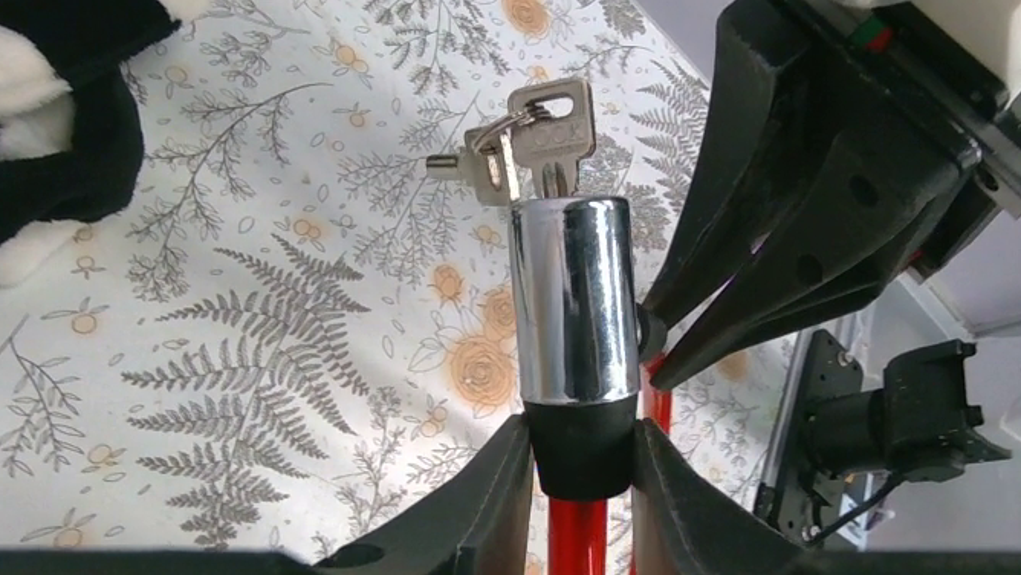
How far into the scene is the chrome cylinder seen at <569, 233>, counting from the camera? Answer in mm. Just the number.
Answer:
110
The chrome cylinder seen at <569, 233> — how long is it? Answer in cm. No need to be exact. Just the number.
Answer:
4
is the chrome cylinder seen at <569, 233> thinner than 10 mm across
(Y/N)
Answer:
N
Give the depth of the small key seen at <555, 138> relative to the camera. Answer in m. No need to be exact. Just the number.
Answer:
0.11
